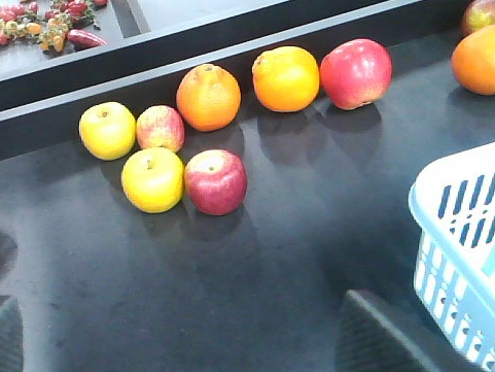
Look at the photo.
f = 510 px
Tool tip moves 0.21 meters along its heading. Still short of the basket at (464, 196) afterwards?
Yes.
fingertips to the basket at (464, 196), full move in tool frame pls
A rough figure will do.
Move the gripper 0.26 meters to the right, 0.10 meters down and 0.33 meters forward.
